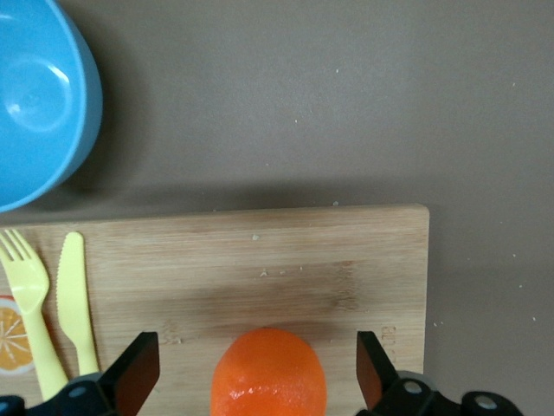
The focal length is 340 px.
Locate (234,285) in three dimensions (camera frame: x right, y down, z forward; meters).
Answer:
(-0.031, 0.050, 0.228)

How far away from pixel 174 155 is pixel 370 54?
5.72 inches

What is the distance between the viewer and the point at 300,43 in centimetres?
21.4

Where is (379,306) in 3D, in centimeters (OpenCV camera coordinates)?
(6.9, 6.5, 23.1)

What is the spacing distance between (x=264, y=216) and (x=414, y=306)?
12.1 cm

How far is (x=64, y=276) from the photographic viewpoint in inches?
8.79

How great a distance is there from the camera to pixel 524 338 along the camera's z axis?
25.2 centimetres

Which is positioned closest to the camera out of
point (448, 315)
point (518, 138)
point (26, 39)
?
point (26, 39)

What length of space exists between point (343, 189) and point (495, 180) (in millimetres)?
106

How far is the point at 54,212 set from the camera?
23.2 cm

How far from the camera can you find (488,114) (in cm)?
22.2

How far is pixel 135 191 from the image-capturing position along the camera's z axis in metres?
0.230

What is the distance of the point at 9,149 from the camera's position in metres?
0.210

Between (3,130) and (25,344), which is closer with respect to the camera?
(3,130)

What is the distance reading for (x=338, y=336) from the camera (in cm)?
23.5

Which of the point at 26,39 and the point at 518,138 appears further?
the point at 518,138

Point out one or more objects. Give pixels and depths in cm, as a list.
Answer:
- wooden cutting board (260, 269): 22.6 cm
- small round orange (269, 372): 18.9 cm
